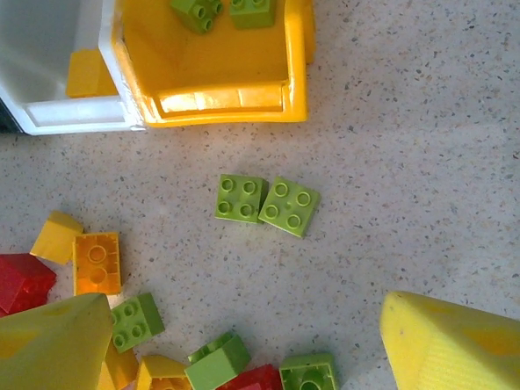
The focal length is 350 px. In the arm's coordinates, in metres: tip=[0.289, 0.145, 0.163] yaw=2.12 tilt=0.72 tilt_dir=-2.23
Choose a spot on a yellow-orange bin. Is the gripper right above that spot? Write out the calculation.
Yellow-orange bin: at (222, 104)
Going straight down, the gripper lands at: (311, 276)
Offset right in the image ≈ -0.048 m
Offset up in the image ≈ 0.115 m
Image right, in the arm's axes = (cos(yaw), sin(yaw)) = (cos(2.12), sin(2.12)) = (-0.522, 0.853)
Image up, in the arm's axes = (-sin(yaw), cos(yaw)) = (-0.853, -0.522)
Move = offset right × image right + offset up × image up = -0.048 × (-0.522, 0.853) + 0.115 × (-0.853, -0.522) = (-0.073, -0.101) m
New position = tip + move = (0.289, 0.145) + (-0.073, -0.101) = (0.216, 0.044) m
Length of the move = √((-0.073)² + (-0.101)²) = 0.125 m
Lined up (within 0.02 m)? 0.125 ≥ 0.02, so no
